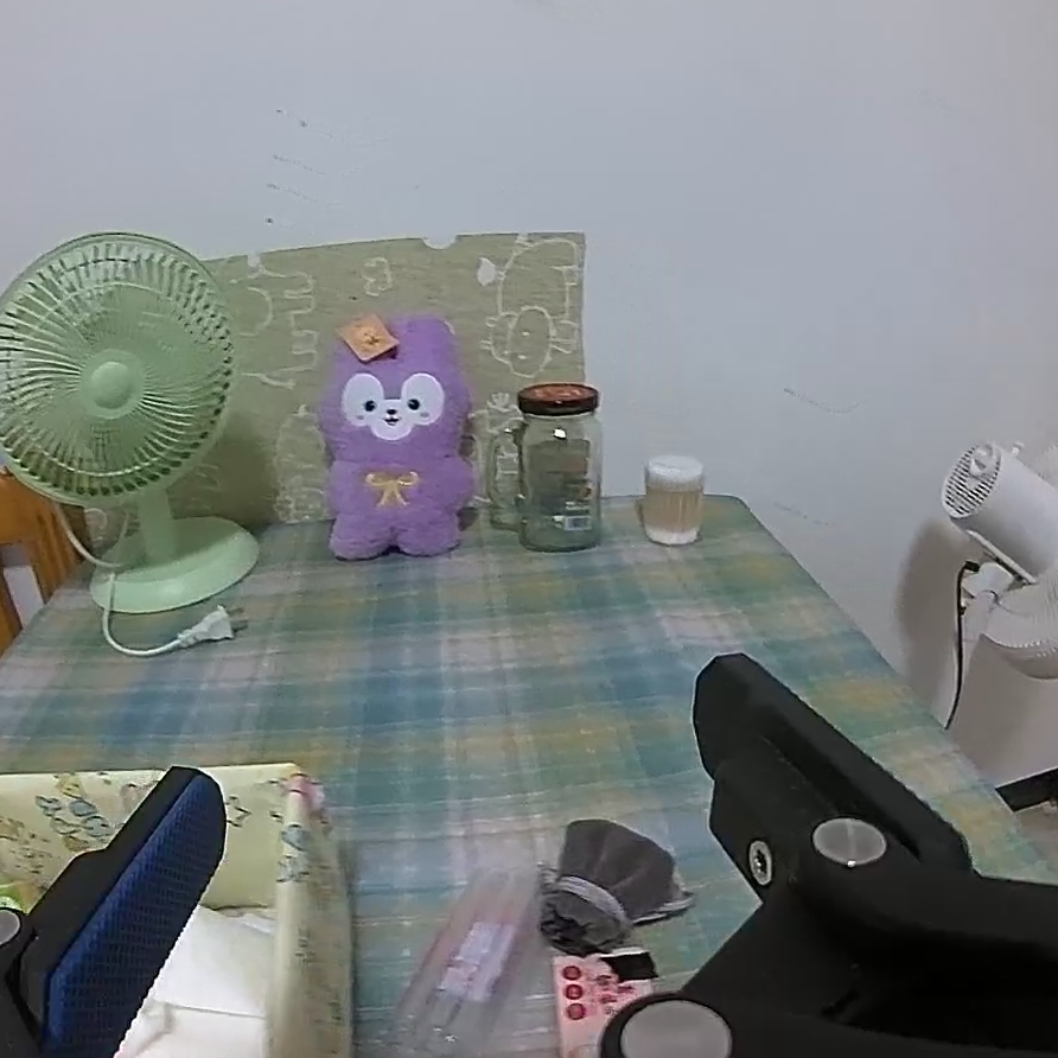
Input: Does this frame include the crumpled grey fabric pouch? Yes or no?
Output: yes
Input: Give the pixel coordinates of a green desk fan. It may not be in the frame, in which case answer can't see it.
Output: (112, 401)
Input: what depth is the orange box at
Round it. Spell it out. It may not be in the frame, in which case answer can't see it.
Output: can't see it
Input: Find the yellow printed fabric box and give the pixel. It may not be in the frame, in which case answer can't see it.
Output: (306, 981)
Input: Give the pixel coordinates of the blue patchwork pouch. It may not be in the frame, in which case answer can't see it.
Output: can't see it
